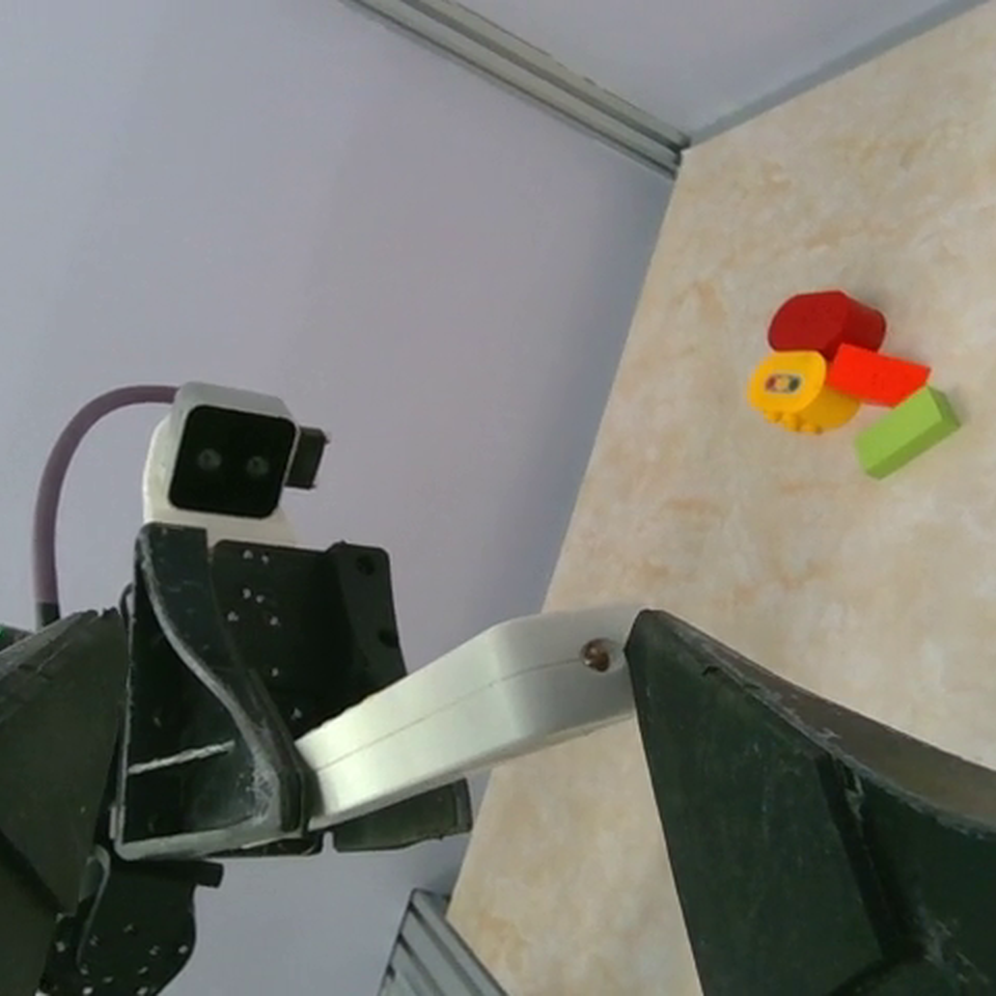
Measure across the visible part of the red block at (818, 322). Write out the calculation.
Physical size ~ 6.3 cm
Endpoints: (775, 315), (883, 333)
Size in pixels = sqrt((883 - 775)**2 + (333 - 315)**2) = 109 px
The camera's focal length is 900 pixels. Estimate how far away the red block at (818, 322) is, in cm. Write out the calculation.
Depth = focal length * physical size / size in pixels = 900 * 6.3 / 109 = 52.0 cm
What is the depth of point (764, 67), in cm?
69.9
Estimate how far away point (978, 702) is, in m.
0.405
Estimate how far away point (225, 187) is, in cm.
72.8
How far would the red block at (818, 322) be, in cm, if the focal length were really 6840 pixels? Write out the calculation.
Depth = focal length * physical size / size in pixels = 6840 * 6.3 / 109 = 395.3 cm
